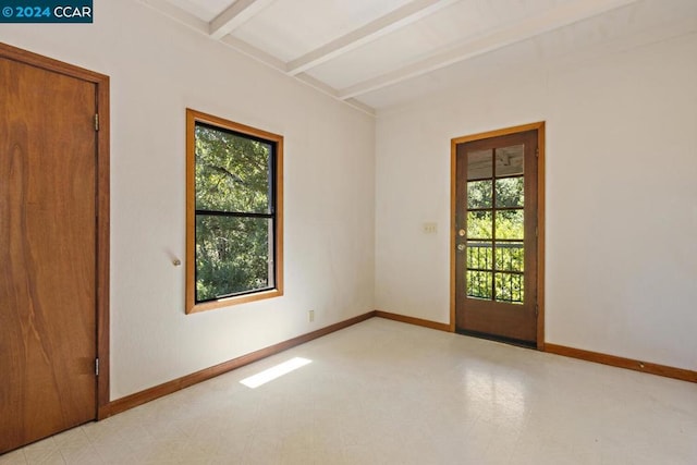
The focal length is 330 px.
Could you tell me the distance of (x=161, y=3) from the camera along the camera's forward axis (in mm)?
2270

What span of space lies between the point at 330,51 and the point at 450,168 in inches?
72.1

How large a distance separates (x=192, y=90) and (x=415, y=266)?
2974 millimetres

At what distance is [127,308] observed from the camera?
215cm

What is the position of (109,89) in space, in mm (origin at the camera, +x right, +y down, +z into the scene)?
(-1505, -898, 2066)

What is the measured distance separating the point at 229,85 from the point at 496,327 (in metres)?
3.48

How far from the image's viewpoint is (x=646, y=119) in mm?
2697

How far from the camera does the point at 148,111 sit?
225 cm

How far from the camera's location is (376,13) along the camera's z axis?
96.3 inches

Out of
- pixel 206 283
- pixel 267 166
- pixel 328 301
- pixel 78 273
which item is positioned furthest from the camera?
pixel 328 301

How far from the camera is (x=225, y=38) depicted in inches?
104

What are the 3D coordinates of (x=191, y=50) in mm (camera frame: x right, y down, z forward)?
(-1187, -1372, 2475)

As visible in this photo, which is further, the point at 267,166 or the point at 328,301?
the point at 328,301

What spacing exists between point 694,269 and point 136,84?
4292mm

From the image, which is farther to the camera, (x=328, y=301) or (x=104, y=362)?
(x=328, y=301)

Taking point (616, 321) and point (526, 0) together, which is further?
point (616, 321)

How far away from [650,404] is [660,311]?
2.80ft

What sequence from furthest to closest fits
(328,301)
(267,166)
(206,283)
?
(328,301) → (267,166) → (206,283)

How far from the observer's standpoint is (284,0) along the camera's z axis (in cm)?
230

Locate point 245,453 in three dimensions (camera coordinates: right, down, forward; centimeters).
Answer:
(-54, 116, 172)

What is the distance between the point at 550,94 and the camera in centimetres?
313

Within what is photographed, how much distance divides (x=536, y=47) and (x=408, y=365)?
2994 mm

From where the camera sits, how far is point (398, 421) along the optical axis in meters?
2.00
